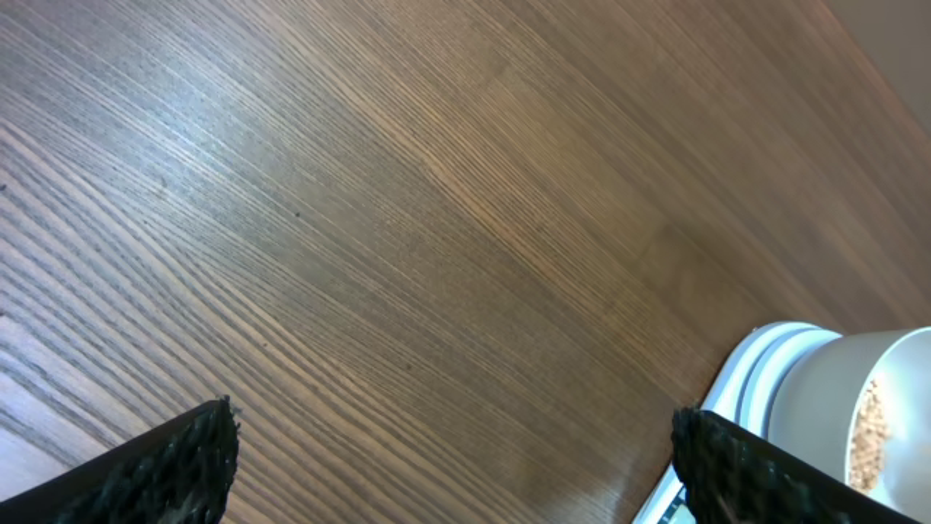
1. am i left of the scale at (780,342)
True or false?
True
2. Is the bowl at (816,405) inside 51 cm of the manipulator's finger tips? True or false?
True
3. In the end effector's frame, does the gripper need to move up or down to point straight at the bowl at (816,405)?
Down
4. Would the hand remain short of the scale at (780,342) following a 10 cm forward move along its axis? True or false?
True
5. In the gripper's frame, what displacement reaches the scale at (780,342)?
Right: 22.9 cm, down: 12.9 cm, forward: 21.1 cm
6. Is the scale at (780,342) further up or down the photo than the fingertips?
Up
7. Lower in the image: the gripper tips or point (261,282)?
The gripper tips
